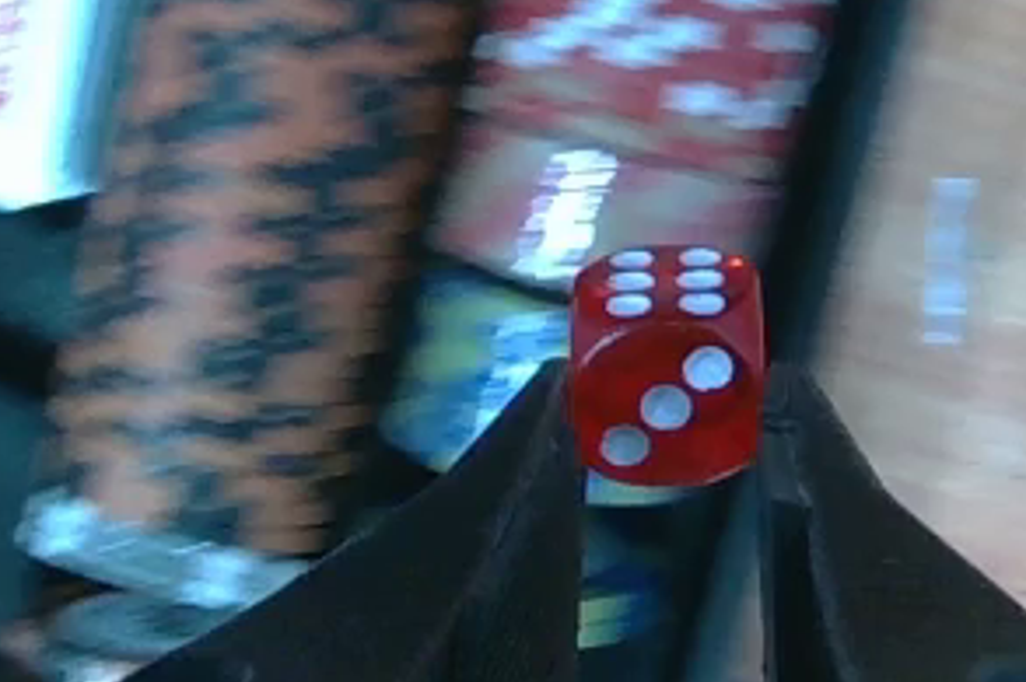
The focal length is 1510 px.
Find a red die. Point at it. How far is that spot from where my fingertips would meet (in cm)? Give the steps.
Where the fingertips would meet: at (682, 403), depth ≈ 14.9 cm
Red die: at (667, 316), depth ≈ 14.2 cm
Ahead = object depth − fingertip depth = 14.2 − 14.9 = -0.7 cm
Right of the fingertips ≈ -0.1 cm
Down from the fingertips ≈ -0.9 cm
Total distance = √(ahead² + right² + down²) = √((-0.7)² + (-0.1)² + (-0.9)²) = 1.1 cm
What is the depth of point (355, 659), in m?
0.077
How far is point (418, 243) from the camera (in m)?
0.200
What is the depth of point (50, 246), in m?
0.207
